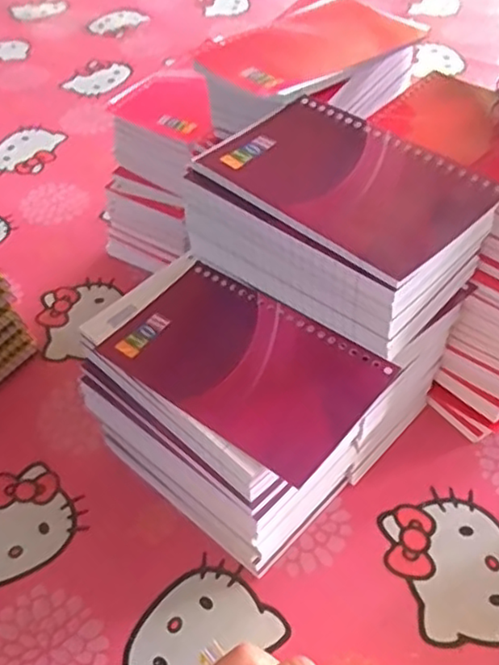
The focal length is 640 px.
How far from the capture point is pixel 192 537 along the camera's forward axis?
0.368m

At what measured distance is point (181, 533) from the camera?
37.1 centimetres

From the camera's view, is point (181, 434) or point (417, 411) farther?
point (417, 411)

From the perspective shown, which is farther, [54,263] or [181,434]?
[54,263]

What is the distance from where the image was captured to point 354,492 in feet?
1.256

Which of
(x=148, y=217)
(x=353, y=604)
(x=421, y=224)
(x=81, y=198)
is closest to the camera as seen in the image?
(x=421, y=224)

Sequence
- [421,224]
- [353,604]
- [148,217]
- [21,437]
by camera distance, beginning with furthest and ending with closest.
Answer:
[148,217] > [21,437] > [353,604] > [421,224]

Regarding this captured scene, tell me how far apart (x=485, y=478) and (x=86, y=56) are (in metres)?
0.704

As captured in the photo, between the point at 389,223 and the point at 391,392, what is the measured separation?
0.097 m

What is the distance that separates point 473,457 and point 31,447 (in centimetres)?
28.3

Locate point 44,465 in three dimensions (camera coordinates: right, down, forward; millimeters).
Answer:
(-133, 86, 410)

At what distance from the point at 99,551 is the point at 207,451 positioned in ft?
0.439

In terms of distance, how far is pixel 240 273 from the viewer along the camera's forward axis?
0.343 metres

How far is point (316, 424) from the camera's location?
28.2cm

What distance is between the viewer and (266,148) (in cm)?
33.4

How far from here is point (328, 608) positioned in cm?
33.8

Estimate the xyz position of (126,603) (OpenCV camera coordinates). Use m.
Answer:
(-0.068, 0.150, 0.347)

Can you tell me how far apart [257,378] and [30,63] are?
2.313 feet

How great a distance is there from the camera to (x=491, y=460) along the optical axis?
392 mm

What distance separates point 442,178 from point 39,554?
0.300m

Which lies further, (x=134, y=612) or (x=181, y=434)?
(x=134, y=612)

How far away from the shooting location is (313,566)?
13.98 inches

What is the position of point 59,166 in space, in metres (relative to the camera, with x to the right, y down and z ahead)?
(-0.189, -0.164, 0.647)
